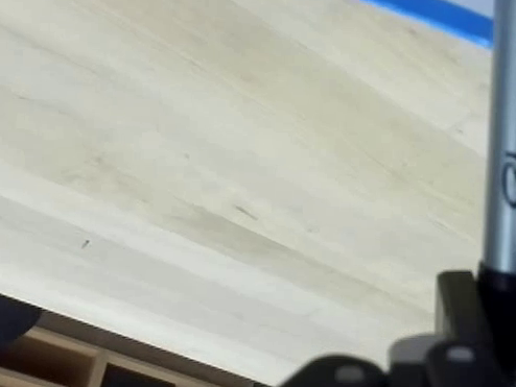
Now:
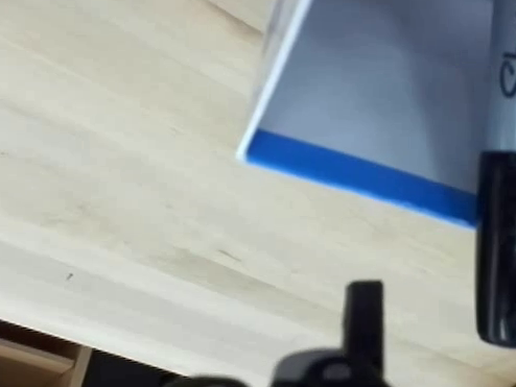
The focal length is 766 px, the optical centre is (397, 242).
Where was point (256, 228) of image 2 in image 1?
[273, 179]
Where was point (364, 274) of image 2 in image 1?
[380, 231]
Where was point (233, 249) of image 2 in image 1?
[250, 205]
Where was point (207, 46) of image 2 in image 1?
out of view
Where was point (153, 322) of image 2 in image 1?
[168, 297]
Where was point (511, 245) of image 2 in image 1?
moved
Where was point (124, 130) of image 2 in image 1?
[144, 67]
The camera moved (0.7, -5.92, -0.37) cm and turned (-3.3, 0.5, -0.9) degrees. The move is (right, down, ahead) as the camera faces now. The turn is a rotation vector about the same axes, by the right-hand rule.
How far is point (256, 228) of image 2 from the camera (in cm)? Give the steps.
In image 1: (273, 179)
Lens distortion: small
Without the rotation = (273, 179) rotated by (3.3, -0.5, 0.9) degrees = (267, 132)
Shift in y = 132 - 228 = -96 px
Pixels from centre = 132 - 242 = -110 px
Depth = (focal length · move down - pixels from centre · move ahead) / shift = (766 · (-5.92) - (-110) · (-0.37)) / (-96) = (-4534.72 - 40.7) / (-96) = -4575.42 / (-96) = 47.7 cm
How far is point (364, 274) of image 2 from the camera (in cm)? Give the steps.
In image 1: (380, 231)
Lens distortion: small
Without the rotation = (380, 231) rotated by (3.3, -0.5, 0.9) degrees = (374, 186)
Shift in y = 186 - 274 = -88 px
Pixels from centre = 186 - 242 = -56 px
Depth = (focal length · move down - pixels from centre · move ahead) / shift = (766 · (-5.92) - (-56) · (-0.37)) / (-88) = (-4534.72 - 20.72) / (-88) = -4555.44 / (-88) = 51.8 cm
